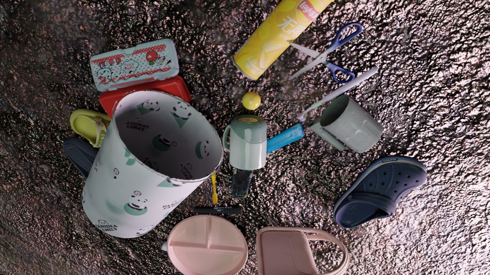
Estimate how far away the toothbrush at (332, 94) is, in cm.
73.3
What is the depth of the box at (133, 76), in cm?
76.6
